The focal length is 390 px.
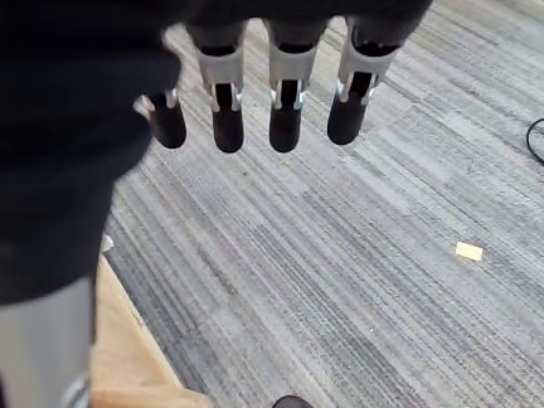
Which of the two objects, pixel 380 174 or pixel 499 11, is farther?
pixel 499 11

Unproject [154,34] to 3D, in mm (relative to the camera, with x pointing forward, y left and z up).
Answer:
(64, 18, 26)

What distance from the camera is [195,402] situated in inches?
20.09

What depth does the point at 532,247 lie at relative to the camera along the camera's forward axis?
0.627m

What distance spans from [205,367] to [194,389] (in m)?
0.035

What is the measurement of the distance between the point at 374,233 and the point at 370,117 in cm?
28.7

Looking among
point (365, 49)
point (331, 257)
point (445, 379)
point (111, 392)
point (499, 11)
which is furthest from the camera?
point (499, 11)

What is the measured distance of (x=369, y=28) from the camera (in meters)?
0.096

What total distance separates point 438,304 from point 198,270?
393mm

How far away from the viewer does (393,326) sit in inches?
22.74

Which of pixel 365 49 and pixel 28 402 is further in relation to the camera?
pixel 365 49

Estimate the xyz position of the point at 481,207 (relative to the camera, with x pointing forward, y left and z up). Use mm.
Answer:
(681, -365, -6)

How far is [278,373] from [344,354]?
0.100 meters

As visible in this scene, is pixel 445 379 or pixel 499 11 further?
pixel 499 11

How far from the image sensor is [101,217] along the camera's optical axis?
0.074 m

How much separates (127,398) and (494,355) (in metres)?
0.485

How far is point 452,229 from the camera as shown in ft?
2.169

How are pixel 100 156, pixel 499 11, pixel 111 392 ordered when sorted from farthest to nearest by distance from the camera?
pixel 499 11 → pixel 111 392 → pixel 100 156

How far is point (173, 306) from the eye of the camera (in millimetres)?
640

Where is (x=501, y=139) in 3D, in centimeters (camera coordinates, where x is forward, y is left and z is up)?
(77.0, -44.7, 12.5)

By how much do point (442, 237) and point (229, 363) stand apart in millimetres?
402

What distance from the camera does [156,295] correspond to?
0.655 m

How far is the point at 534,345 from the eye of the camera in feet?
1.782
